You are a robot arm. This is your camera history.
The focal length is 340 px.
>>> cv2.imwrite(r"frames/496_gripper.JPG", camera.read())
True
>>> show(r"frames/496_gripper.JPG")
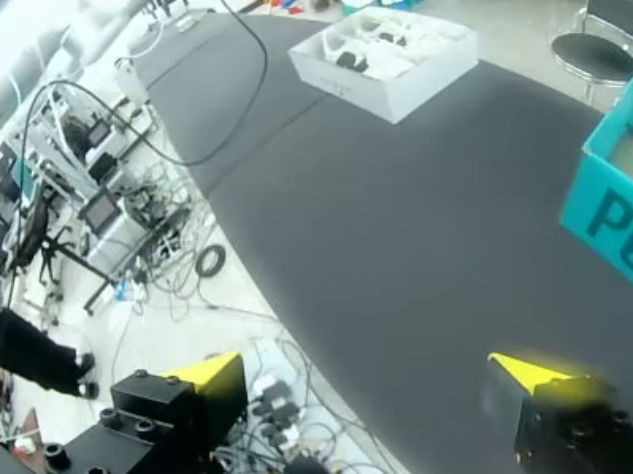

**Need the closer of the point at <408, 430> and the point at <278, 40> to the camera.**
the point at <408, 430>

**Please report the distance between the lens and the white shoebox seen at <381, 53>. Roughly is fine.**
approximately 67 cm

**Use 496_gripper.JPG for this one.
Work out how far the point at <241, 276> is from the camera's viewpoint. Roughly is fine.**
approximately 161 cm

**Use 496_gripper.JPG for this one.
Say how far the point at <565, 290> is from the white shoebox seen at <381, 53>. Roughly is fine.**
approximately 62 cm

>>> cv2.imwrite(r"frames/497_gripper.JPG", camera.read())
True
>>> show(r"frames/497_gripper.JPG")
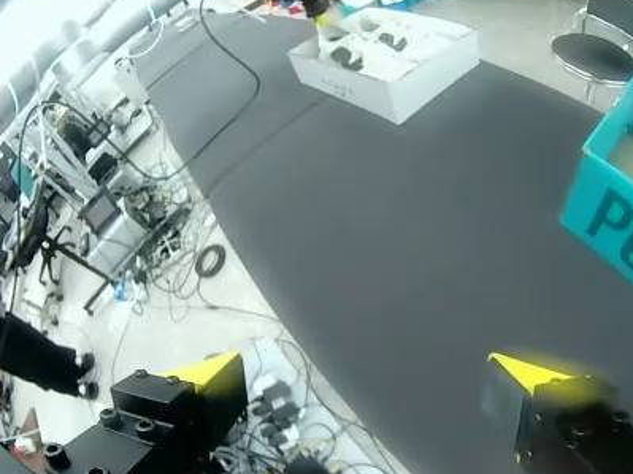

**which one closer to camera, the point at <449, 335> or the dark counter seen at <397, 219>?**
the point at <449, 335>

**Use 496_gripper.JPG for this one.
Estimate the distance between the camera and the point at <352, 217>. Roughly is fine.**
approximately 55 cm

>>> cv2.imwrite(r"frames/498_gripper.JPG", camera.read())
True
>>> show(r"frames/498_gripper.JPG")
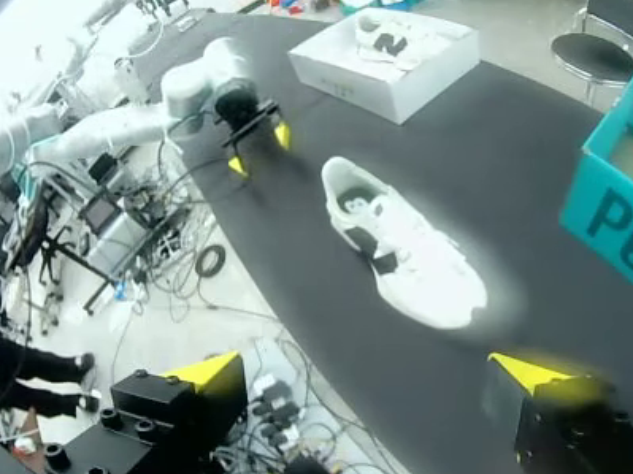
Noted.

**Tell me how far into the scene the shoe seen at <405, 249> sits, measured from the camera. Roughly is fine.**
approximately 39 cm

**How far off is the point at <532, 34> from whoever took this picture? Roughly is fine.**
approximately 179 cm

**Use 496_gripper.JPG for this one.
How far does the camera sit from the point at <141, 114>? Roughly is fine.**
approximately 325 cm

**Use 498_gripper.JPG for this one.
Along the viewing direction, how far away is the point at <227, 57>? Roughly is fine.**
approximately 66 cm

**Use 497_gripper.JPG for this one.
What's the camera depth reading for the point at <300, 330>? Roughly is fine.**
approximately 49 cm

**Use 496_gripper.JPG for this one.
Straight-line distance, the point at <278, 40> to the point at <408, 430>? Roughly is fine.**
approximately 127 cm

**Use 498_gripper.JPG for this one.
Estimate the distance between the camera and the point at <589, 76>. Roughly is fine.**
approximately 76 cm

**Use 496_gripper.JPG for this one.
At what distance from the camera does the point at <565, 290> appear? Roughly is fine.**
approximately 35 cm

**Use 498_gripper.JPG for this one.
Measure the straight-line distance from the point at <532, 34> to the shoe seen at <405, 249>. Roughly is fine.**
approximately 256 cm

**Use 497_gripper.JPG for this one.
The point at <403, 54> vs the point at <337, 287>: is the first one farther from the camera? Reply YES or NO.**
YES

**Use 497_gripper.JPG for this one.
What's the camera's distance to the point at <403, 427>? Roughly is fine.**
approximately 36 cm

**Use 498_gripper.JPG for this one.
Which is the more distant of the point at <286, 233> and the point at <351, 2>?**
the point at <351, 2>

